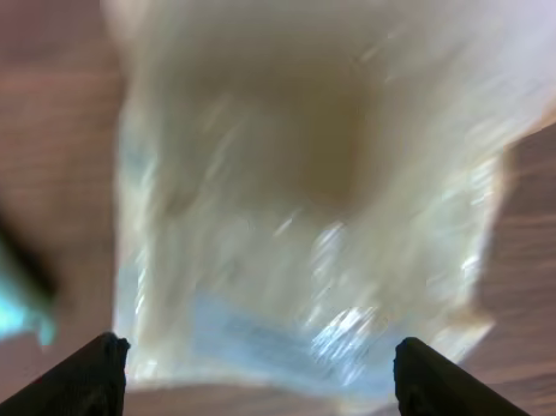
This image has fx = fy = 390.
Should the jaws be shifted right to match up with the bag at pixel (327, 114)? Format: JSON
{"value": true}
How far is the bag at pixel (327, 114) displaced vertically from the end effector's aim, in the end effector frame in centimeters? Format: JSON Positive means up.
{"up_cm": 4.6}
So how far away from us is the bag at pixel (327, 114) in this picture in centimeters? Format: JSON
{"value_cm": 13.7}
